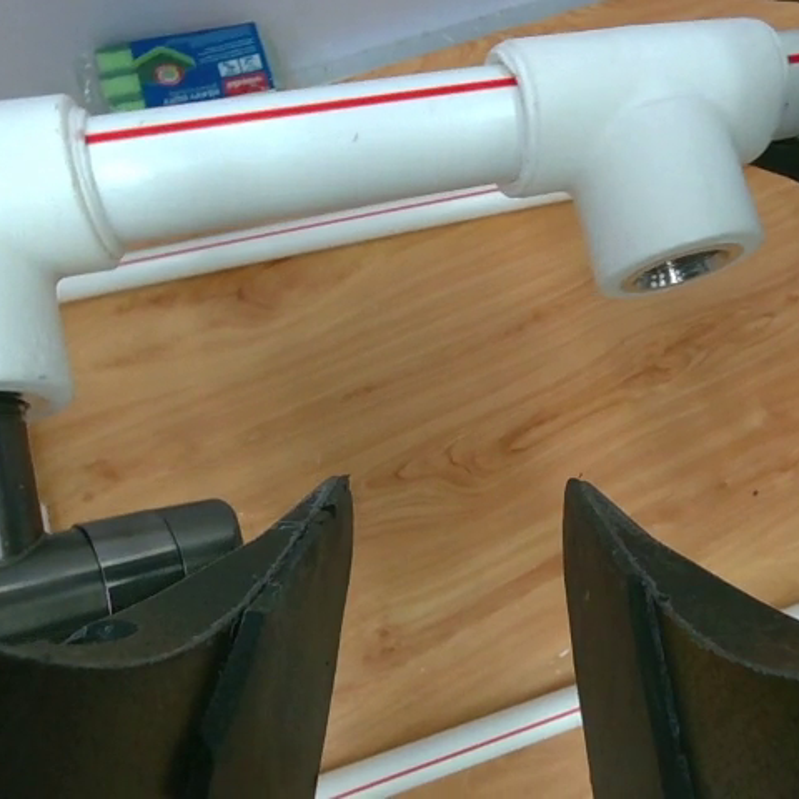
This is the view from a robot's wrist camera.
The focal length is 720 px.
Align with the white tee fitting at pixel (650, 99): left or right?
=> right
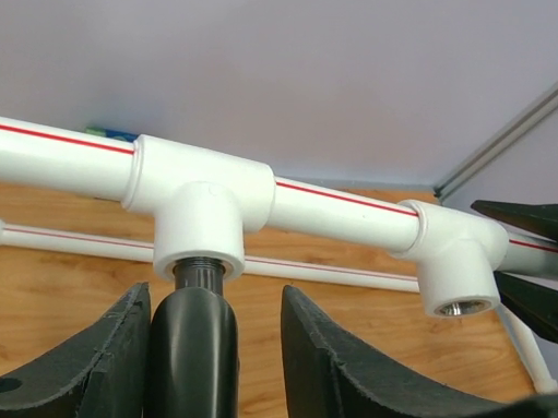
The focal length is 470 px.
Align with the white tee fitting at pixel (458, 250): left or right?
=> right
